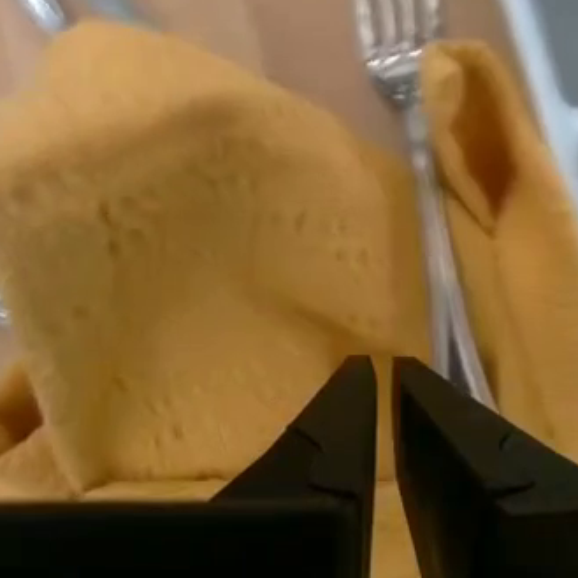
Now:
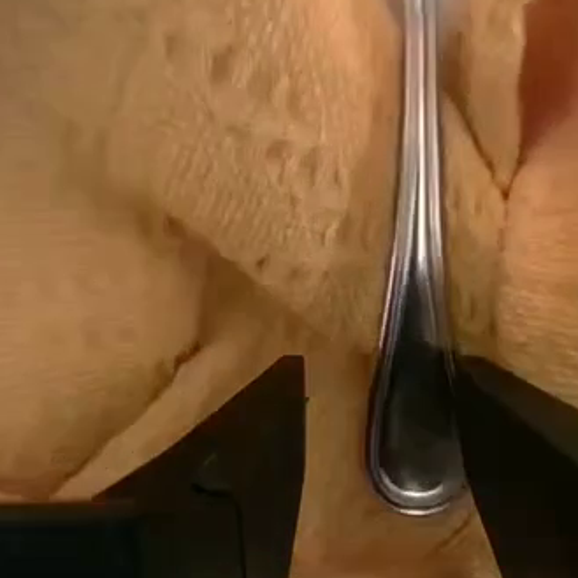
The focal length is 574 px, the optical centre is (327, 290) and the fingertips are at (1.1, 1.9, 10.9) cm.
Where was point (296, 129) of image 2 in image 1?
[348, 241]
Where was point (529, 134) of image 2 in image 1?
[499, 190]
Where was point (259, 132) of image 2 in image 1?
[329, 249]
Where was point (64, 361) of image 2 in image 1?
[265, 407]
